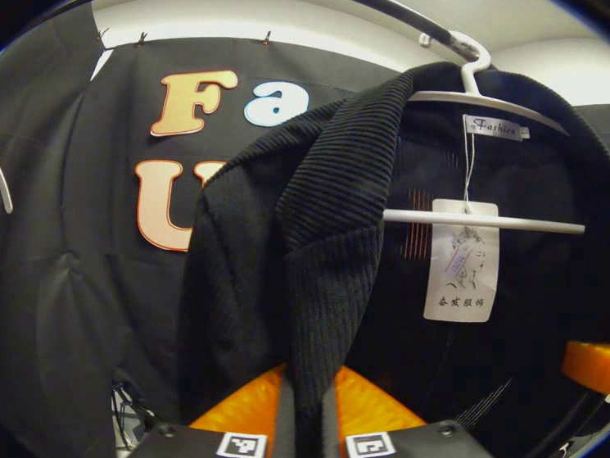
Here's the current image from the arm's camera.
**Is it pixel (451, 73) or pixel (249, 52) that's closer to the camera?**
Pixel (451, 73).

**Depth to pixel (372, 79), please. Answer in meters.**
Approximately 0.928 metres.

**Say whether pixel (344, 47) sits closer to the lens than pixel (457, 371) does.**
No.

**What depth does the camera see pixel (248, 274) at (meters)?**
Approximately 0.138 metres.

